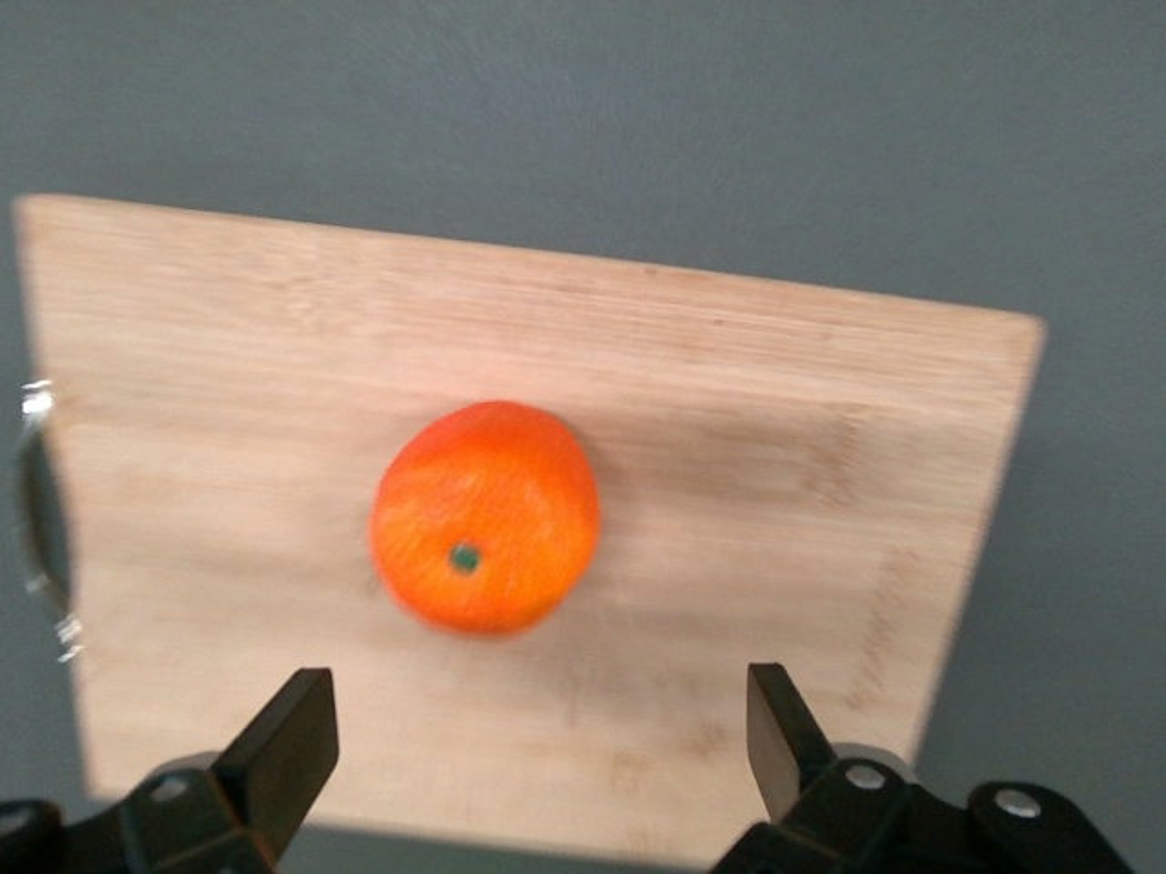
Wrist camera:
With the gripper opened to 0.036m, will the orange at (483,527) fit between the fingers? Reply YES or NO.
NO.

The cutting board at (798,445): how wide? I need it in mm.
I'd estimate 325mm.

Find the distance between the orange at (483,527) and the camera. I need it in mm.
Around 188mm.

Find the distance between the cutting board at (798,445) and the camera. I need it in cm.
Close to 23.7cm.

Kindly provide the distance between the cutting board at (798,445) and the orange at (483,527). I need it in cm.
Around 11.2cm.

